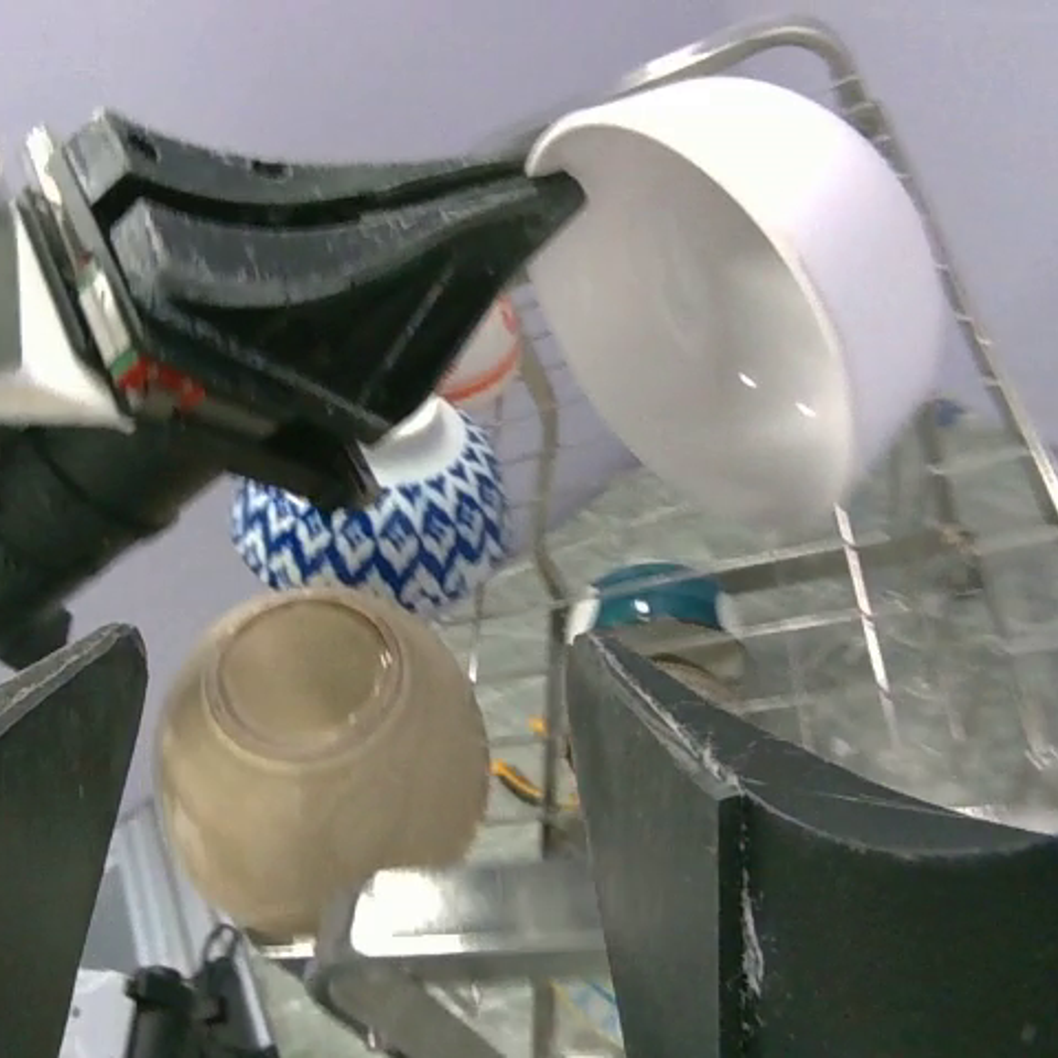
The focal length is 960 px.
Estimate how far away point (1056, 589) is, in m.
0.617
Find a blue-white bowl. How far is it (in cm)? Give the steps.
Position in the image: (417, 549)
Endpoints: (261, 579), (502, 475)
Apparent span = √((502 - 261)² + (579 - 475)²) = 262 px
Real span ≈ 9.8 cm
Distance from the camera = focal length · real span / apparent span = 960 · 9.8 / 262 = 35.9 cm
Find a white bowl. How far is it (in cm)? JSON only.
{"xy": [741, 298], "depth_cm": 24.7}
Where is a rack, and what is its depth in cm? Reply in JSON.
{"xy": [948, 671], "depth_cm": 61.7}
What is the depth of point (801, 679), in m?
0.663
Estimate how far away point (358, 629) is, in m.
0.294
